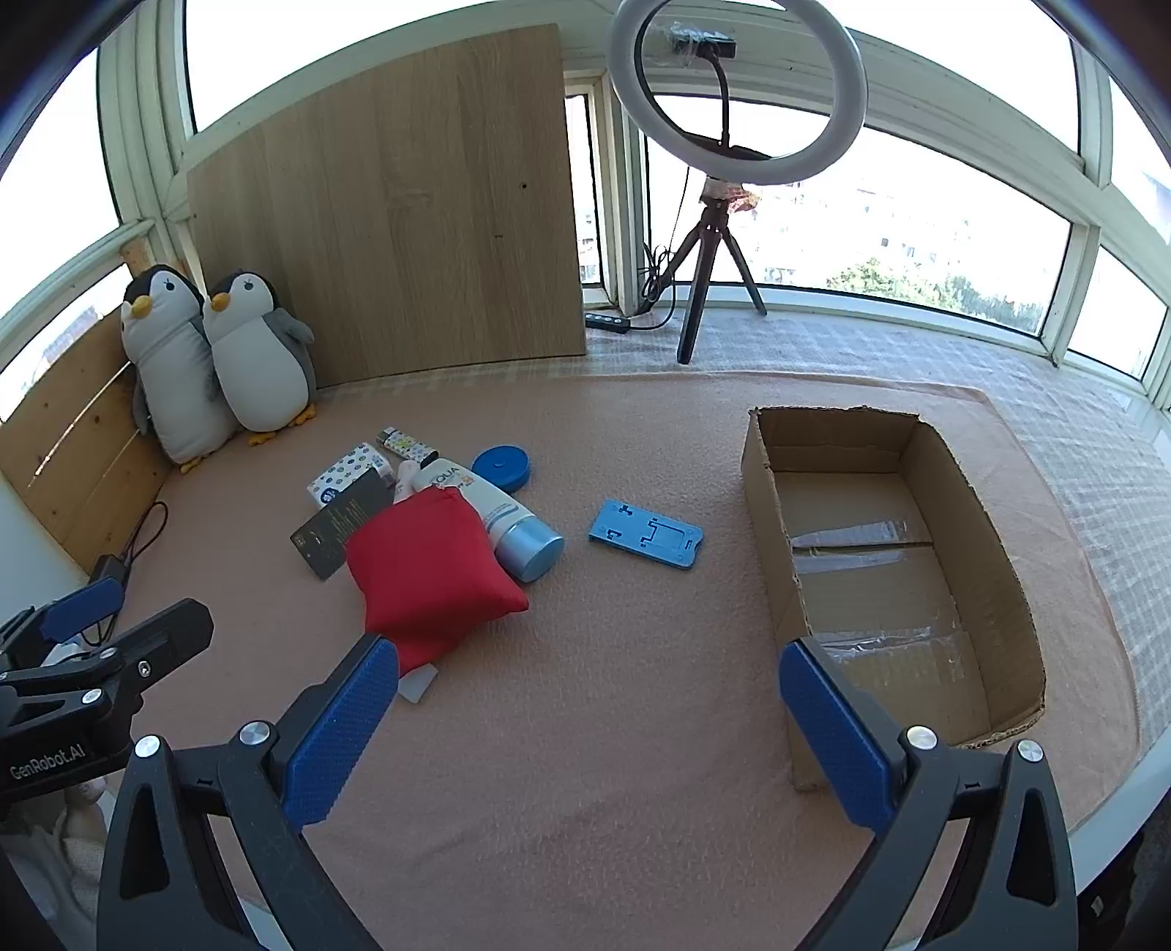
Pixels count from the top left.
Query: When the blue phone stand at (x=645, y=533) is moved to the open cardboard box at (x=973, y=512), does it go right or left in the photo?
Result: right
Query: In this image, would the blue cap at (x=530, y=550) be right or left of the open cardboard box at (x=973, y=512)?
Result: left
